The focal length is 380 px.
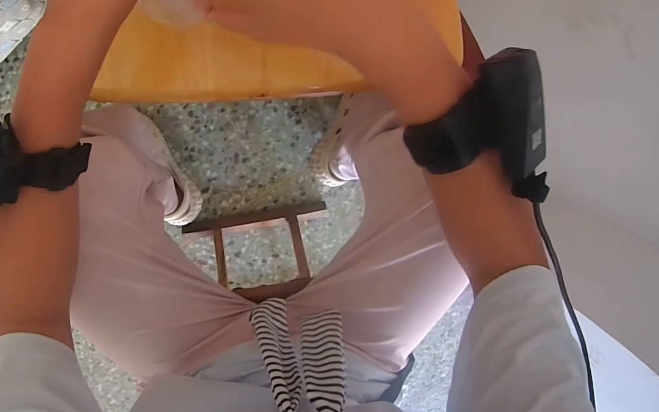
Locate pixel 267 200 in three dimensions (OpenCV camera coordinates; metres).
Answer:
(-0.138, -0.013, 0.824)

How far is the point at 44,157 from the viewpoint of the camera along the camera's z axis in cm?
16.6

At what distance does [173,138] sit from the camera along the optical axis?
742mm

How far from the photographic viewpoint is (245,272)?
86.2cm

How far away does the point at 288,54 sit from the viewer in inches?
13.39

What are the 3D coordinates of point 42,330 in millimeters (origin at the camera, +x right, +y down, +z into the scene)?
(-189, 99, 195)

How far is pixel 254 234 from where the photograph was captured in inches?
33.29

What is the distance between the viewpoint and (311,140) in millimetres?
817

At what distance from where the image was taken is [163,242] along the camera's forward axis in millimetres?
373

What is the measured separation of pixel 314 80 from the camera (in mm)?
353

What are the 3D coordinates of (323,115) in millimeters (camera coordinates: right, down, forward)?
(-10, -200, 817)

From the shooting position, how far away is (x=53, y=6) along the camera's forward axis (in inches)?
5.93
